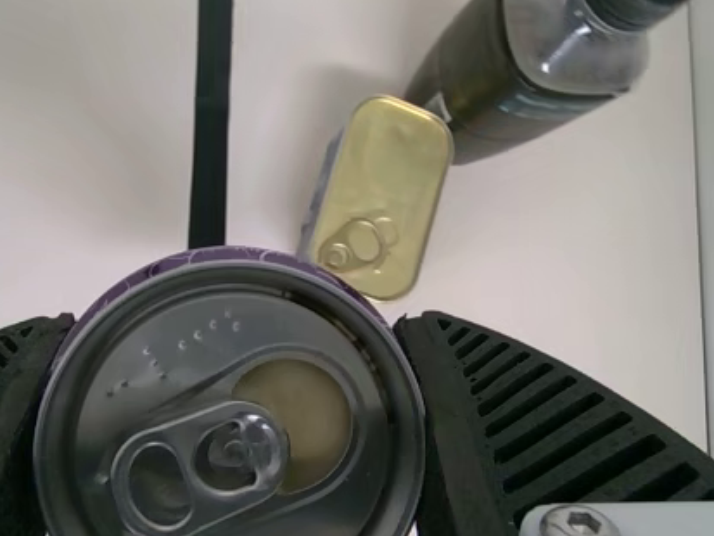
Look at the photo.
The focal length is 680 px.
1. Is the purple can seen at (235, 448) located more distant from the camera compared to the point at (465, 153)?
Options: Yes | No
No
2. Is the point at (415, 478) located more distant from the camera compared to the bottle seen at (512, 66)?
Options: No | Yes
No
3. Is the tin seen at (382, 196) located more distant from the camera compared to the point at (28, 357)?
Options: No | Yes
Yes
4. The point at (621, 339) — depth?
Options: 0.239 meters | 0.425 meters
0.425 meters
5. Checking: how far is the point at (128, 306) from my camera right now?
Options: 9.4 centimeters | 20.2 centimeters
9.4 centimeters
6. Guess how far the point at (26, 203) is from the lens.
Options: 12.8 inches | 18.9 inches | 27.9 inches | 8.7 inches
12.8 inches
